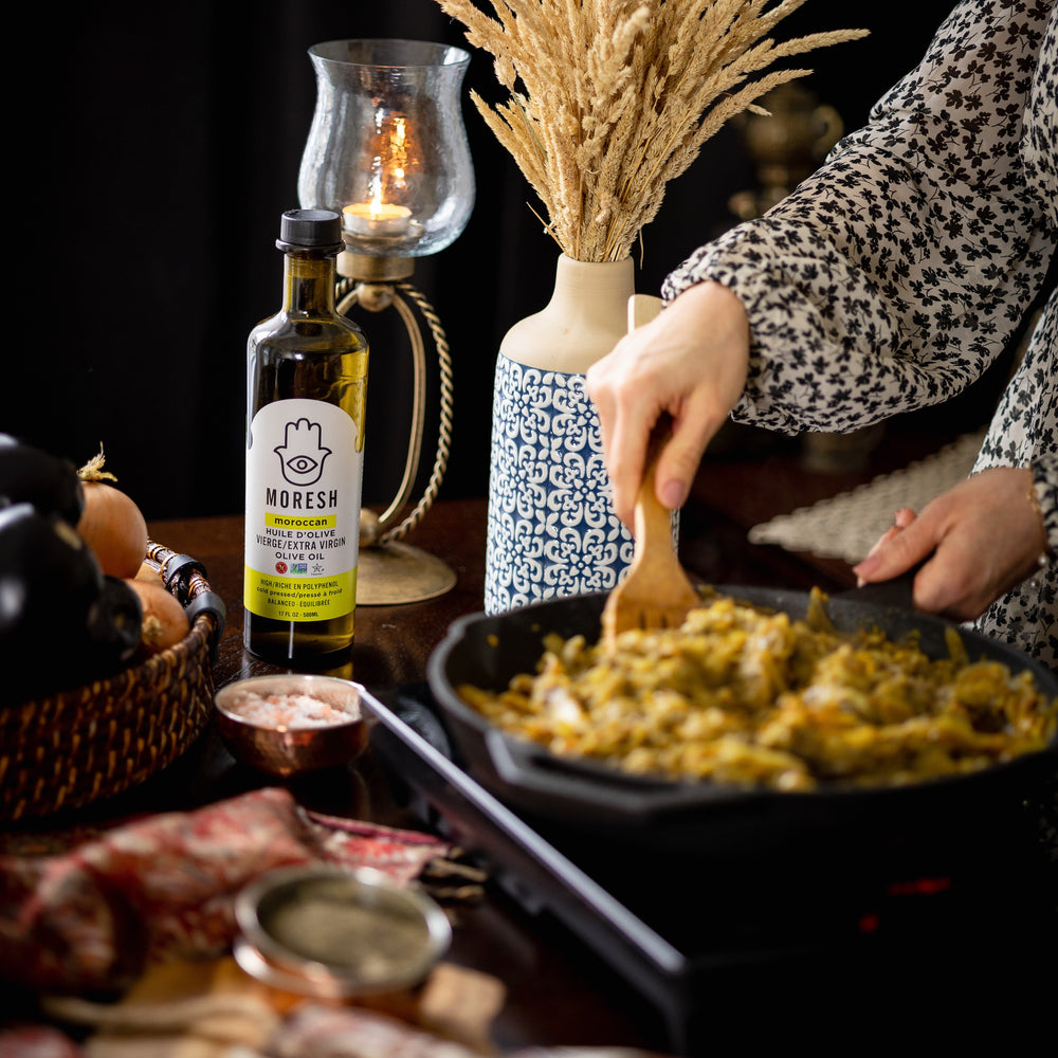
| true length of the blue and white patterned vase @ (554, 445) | 21.5 centimeters |
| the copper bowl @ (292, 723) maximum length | 8.2 centimeters |
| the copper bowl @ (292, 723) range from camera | 111.2 centimeters |
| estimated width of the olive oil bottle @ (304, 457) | 6.9 centimeters |
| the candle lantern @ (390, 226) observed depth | 142.8 centimeters |
